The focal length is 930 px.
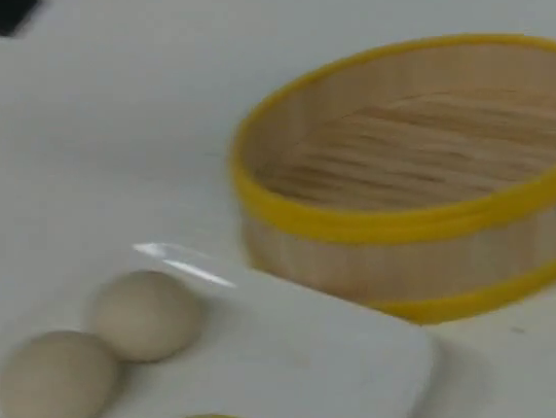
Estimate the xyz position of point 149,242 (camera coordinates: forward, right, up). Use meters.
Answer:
(0.592, -0.077, -0.021)

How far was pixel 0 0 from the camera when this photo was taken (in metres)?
0.41

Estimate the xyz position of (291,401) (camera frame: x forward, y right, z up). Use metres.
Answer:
(0.424, 0.006, -0.087)

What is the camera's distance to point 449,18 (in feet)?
2.66

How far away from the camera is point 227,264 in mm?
507

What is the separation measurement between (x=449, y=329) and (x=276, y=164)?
0.18 metres

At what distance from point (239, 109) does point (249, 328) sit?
28.9cm

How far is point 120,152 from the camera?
712 millimetres

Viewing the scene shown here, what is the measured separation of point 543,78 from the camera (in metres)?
0.57

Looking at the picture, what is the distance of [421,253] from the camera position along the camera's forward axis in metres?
0.44

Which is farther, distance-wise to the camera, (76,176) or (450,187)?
(76,176)

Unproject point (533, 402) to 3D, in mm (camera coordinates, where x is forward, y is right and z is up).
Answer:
(392, 111, -84)

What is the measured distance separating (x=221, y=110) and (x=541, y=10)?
0.28m

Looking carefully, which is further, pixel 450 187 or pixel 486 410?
pixel 450 187

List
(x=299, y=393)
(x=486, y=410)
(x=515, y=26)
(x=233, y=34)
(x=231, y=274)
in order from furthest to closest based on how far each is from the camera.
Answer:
(x=233, y=34), (x=515, y=26), (x=231, y=274), (x=299, y=393), (x=486, y=410)

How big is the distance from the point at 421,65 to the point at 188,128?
0.20 meters

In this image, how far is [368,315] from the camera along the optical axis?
438mm

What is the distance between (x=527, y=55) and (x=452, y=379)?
0.25m

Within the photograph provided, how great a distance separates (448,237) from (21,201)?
0.35 m

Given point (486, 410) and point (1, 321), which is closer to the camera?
point (486, 410)

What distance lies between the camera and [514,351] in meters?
0.42

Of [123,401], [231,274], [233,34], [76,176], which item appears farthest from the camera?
[233,34]

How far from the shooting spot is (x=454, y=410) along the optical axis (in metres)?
0.40
